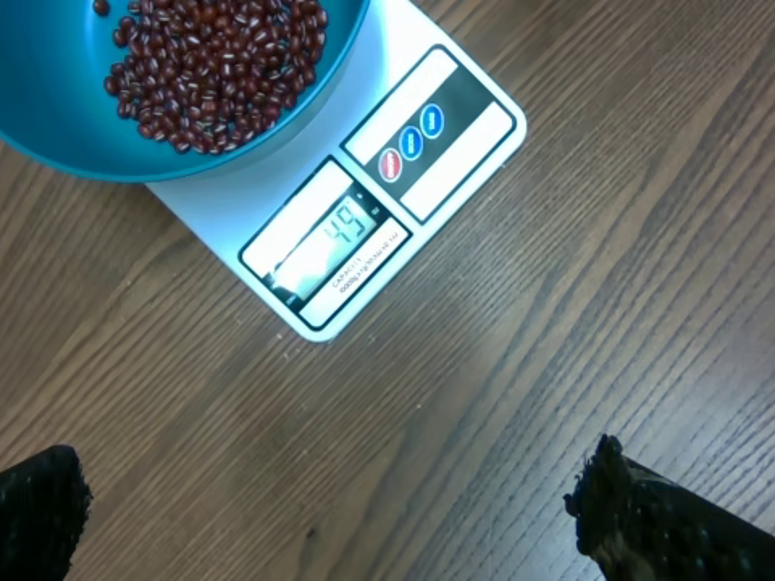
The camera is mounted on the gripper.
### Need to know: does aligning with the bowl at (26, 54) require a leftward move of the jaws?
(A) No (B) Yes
B

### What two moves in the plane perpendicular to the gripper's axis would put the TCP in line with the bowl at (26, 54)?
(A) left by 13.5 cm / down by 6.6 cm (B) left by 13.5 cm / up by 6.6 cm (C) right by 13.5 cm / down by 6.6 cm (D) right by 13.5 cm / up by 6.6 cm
B

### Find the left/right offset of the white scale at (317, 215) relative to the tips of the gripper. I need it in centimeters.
Left by 1.2 cm.

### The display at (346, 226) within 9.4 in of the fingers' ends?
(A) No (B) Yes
B

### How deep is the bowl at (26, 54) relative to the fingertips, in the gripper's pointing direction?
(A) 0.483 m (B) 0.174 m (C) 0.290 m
B

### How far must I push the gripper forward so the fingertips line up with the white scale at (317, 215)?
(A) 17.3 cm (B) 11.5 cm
A

